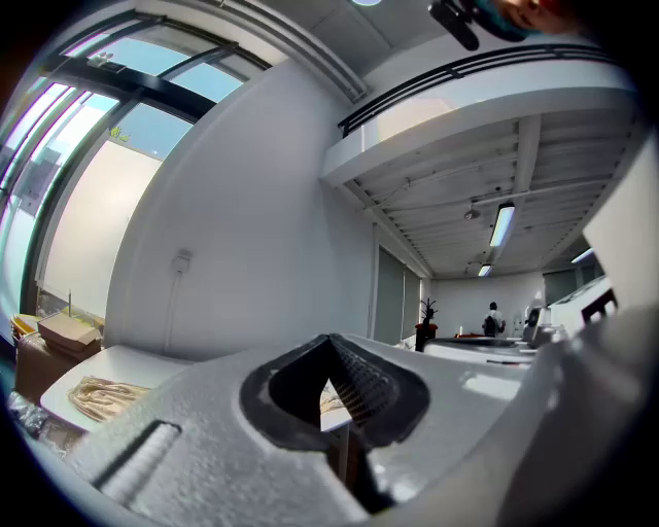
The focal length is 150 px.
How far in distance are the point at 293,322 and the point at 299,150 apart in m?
1.565

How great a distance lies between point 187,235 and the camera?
0.690 meters

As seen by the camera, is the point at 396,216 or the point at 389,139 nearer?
the point at 389,139

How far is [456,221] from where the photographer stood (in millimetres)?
2041

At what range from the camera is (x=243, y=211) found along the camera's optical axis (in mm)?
934

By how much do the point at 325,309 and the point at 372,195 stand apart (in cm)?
157.3

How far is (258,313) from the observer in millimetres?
943

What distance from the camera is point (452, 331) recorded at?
3.989m

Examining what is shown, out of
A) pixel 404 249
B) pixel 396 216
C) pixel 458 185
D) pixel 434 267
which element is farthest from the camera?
pixel 434 267

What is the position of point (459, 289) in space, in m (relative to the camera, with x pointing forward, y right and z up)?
(4.213, 4.363, -0.984)

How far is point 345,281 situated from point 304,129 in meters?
1.738

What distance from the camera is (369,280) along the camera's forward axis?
1966 millimetres

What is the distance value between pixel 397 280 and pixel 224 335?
10.437 feet

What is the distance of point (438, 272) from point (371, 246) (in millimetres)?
4056

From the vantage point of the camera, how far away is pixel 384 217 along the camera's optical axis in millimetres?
2246

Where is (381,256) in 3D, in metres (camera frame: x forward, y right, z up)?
(2.654, 0.935, 0.061)

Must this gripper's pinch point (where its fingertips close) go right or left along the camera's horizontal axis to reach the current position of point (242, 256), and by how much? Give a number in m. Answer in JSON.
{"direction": "left", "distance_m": 0.554}

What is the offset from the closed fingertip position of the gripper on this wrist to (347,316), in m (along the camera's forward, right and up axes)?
(1.460, 0.192, -0.540)

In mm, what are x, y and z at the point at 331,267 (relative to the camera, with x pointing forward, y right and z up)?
(1470, 24, -65)

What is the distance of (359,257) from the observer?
6.087 feet

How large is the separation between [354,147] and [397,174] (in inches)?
25.33

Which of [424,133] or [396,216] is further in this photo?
[396,216]

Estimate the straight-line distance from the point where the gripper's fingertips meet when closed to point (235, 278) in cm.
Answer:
95.6

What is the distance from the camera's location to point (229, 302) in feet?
2.691

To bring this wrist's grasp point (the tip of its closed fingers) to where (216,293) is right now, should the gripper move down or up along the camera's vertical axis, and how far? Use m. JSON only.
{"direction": "down", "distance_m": 0.142}

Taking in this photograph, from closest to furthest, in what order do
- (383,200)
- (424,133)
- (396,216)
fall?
(424,133) → (383,200) → (396,216)
